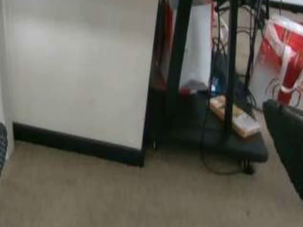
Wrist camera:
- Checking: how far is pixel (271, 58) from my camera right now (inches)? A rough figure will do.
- 52 in
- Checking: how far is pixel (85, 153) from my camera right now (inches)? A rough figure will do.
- 39 in
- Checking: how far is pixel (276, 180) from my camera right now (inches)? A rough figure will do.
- 43 in
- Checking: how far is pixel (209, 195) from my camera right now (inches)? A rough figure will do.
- 39 in
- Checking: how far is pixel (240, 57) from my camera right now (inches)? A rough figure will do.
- 66 in
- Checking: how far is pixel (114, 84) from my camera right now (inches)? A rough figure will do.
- 36 in
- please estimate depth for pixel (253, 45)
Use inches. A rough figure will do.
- 59 in
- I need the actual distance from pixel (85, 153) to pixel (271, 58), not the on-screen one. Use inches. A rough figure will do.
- 32 in
